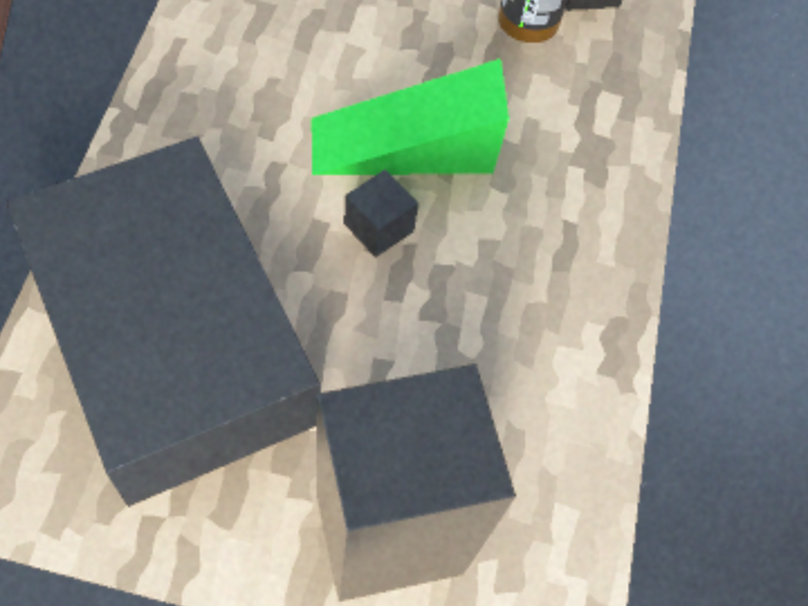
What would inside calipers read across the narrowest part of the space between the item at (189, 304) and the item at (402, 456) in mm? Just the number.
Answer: 43
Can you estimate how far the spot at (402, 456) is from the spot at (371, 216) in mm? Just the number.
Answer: 260
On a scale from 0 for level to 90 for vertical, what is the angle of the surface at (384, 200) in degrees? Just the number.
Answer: 0
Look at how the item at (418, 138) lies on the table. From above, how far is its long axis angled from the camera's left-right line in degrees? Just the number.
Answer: 4
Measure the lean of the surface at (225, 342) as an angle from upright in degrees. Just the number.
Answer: 90
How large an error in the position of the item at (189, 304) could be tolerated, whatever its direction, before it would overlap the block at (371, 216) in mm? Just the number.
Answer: 82
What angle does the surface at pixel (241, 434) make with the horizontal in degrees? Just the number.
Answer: 90
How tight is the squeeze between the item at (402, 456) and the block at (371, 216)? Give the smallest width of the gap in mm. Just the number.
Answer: 167
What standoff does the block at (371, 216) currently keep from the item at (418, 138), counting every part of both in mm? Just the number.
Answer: 22
